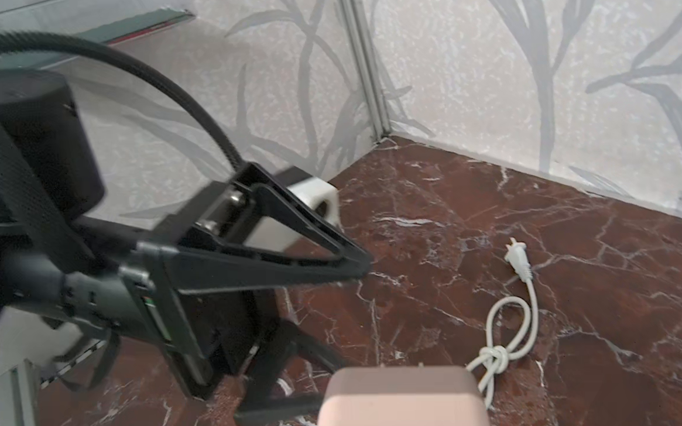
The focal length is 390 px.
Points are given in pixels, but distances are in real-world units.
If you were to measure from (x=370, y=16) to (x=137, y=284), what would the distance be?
2.371ft

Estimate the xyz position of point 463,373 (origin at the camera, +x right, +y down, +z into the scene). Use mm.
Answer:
(34, 41, 103)

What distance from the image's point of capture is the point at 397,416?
0.290 feet

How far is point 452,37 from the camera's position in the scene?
0.651m

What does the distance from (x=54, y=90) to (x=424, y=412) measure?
20.8 cm

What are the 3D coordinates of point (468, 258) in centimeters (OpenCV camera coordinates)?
(17.5, 6.0, 51.8)

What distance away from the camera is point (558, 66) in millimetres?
529

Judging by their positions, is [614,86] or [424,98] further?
[424,98]

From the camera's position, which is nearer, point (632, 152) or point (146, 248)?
point (146, 248)

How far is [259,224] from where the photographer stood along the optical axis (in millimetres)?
203

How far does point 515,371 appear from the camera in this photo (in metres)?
0.380

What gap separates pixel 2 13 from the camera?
46.3cm

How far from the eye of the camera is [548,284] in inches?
17.47

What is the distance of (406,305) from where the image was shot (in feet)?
1.620

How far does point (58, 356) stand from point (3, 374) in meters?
0.065

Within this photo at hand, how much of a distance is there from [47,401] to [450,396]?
2.182 feet

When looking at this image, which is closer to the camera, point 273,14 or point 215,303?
point 215,303

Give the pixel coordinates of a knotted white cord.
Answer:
(507,329)
